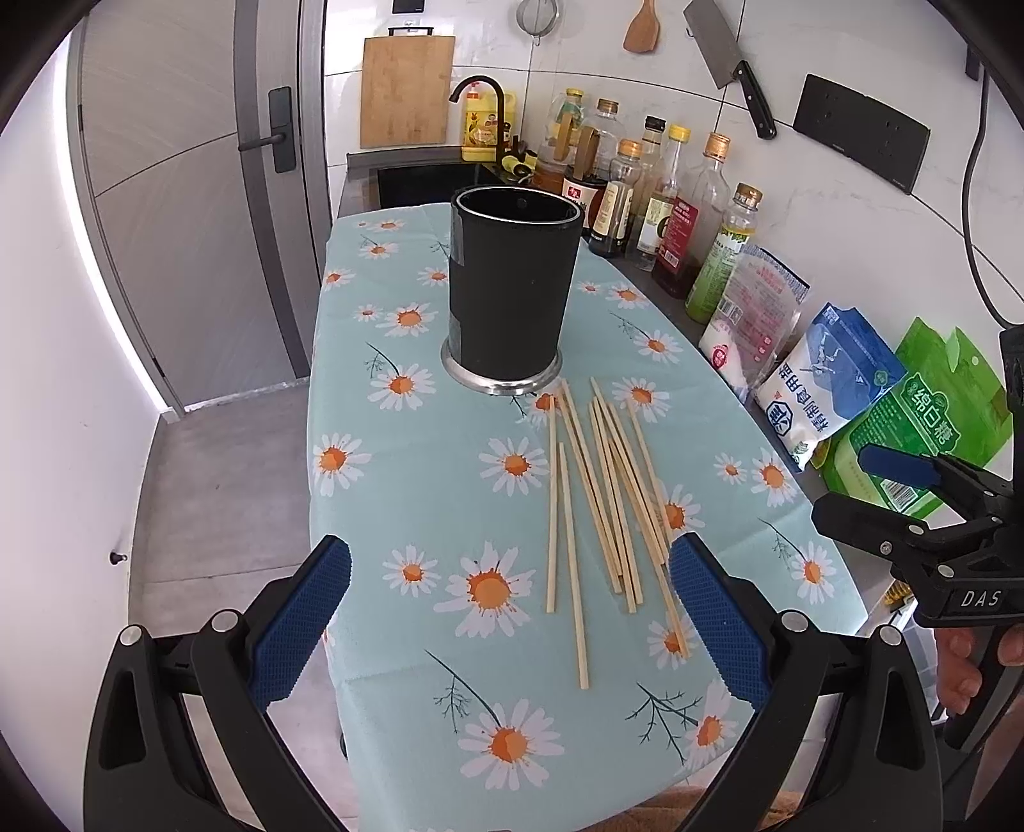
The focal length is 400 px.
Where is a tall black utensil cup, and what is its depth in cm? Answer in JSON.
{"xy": [513, 238], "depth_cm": 25.3}
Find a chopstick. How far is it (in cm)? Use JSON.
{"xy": [567, 498], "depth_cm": 29.4}
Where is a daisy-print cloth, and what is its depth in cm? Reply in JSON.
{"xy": [471, 723], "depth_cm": 18.7}
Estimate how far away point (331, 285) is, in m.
0.460
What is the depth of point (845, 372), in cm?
29.0
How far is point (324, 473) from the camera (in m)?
0.286
